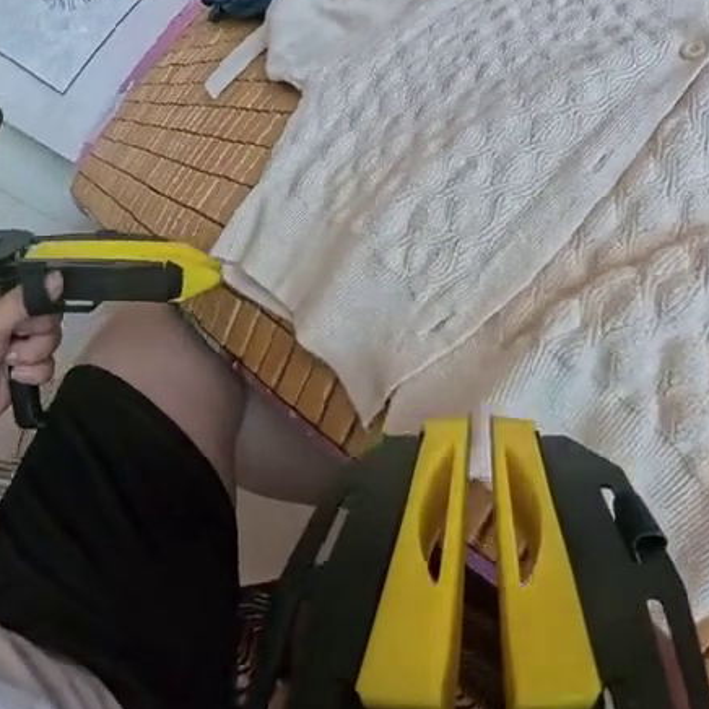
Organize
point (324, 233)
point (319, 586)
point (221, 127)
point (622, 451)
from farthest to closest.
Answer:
point (221, 127) → point (324, 233) → point (622, 451) → point (319, 586)

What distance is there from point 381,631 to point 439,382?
172mm

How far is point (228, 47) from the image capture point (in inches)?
23.16

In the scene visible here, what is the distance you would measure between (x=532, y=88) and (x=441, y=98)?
6.6 cm

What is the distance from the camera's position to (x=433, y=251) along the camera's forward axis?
251 millimetres

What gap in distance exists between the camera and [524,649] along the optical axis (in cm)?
5.4

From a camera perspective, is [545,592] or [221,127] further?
[221,127]

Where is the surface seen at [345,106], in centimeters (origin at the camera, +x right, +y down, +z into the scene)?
(-1.7, -20.0, 35.0)

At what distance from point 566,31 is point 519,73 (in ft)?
0.182

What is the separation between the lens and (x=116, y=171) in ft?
2.226

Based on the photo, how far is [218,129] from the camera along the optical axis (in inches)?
19.13

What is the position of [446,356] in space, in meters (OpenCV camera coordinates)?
(0.046, 0.001, 0.229)

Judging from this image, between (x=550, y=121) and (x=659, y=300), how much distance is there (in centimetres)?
13.4

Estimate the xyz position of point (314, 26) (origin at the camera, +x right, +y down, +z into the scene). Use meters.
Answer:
(-0.066, -0.365, 0.455)

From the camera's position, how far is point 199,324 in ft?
1.297

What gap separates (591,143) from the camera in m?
0.216

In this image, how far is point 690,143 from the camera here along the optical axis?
0.603 feet

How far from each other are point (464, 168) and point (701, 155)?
135mm

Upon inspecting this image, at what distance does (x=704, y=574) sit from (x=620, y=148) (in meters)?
0.216

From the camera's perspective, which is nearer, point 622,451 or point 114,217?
point 622,451

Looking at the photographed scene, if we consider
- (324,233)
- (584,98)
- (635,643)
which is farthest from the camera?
(324,233)

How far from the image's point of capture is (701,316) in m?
0.156
